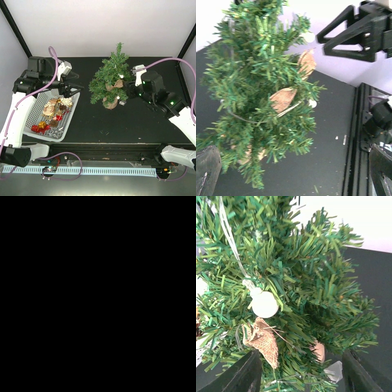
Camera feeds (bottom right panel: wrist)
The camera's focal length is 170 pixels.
Give me the fingertip distance to the small white round bauble @ 264,304.
[A] 7.1 cm
[B] 3.7 cm
[C] 1.9 cm
Answer: [B] 3.7 cm
Can you confirm the jaws are lined up with the brown burlap ornament @ 262,339 to within 2 cm?
[A] Yes
[B] No
Answer: [B] No
With 1.4 cm more along my pointing direction, would I still be short of the brown burlap ornament @ 262,339?
[A] No
[B] Yes
Answer: [B] Yes
